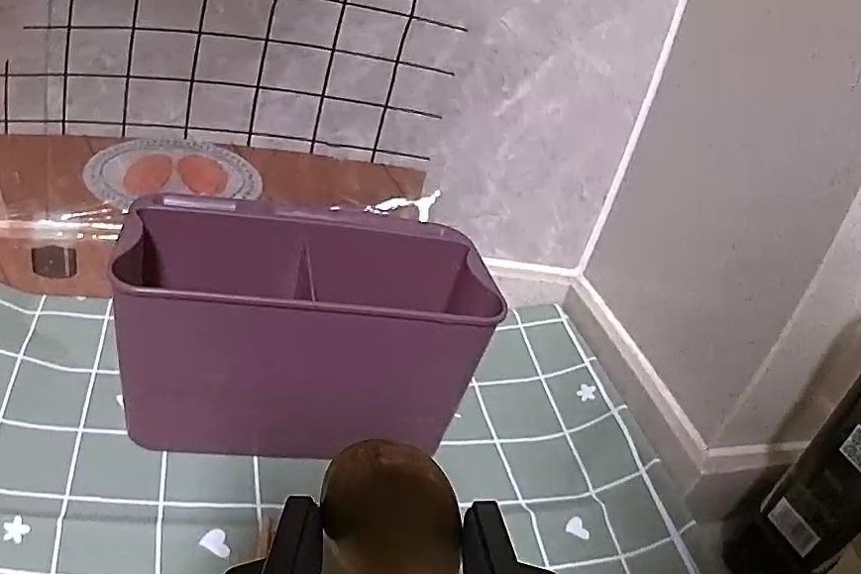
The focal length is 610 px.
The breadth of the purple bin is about 17.7 centimetres.
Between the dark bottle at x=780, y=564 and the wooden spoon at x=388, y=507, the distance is 30.4 centimetres.
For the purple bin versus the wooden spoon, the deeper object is the purple bin.
